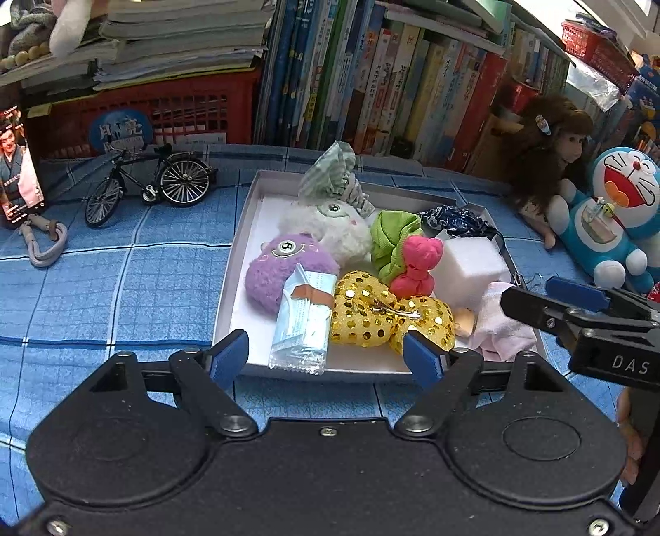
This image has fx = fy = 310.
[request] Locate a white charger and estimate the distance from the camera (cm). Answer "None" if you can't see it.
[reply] None
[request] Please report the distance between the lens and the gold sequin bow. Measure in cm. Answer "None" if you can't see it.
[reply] 23.1 centimeters
